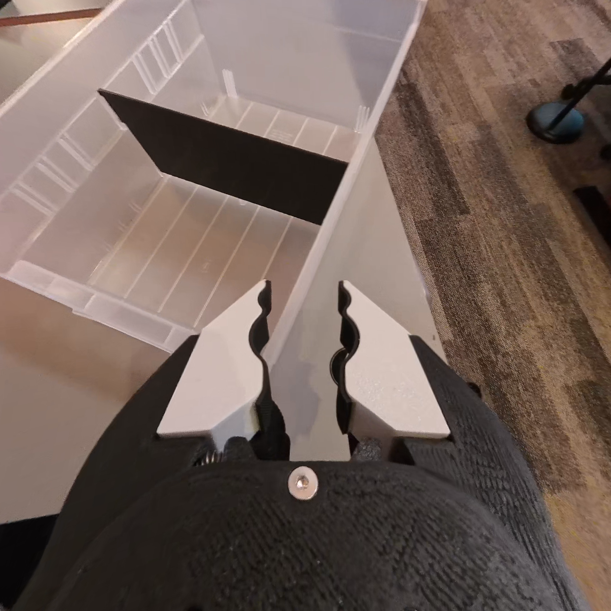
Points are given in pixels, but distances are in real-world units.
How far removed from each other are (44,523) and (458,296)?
112.3cm

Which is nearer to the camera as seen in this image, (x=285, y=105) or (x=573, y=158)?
(x=285, y=105)

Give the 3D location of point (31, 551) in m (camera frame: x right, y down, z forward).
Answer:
(-0.240, 0.217, 0.225)

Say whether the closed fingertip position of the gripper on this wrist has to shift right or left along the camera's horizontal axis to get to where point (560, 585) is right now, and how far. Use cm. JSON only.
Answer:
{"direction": "right", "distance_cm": 4.1}

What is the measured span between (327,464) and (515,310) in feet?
3.896

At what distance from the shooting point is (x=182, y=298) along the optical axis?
0.223 m

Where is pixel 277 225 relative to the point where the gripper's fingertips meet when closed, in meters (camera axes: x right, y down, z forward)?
(-0.027, -0.063, 0.092)

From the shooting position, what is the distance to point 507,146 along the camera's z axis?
3.909 feet

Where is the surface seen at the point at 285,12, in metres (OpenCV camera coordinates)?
(-0.016, -0.238, 0.208)

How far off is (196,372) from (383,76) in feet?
0.920

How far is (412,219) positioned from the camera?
1.079m

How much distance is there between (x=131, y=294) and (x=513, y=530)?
0.265m

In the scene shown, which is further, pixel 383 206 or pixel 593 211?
pixel 593 211

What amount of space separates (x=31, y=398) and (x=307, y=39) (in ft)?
1.211

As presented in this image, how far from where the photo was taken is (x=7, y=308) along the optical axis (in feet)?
0.730

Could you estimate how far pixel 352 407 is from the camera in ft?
0.231

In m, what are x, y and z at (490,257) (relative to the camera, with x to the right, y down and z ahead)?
(0.736, -0.190, 1.019)

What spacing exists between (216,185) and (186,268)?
0.081m

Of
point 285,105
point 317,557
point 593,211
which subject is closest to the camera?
point 317,557

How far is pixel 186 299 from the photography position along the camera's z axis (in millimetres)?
223

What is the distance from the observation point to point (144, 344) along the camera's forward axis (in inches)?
8.31

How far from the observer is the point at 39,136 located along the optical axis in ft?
0.552

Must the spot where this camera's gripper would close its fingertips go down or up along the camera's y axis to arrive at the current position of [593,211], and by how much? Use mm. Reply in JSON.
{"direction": "up", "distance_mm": 375}

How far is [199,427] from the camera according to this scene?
0.064 m

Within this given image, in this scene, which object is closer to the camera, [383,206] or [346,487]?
[346,487]

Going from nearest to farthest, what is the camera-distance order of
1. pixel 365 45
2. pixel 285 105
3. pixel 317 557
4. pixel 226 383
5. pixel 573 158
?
pixel 317 557, pixel 226 383, pixel 365 45, pixel 285 105, pixel 573 158

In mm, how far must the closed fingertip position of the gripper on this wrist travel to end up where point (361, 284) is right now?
88
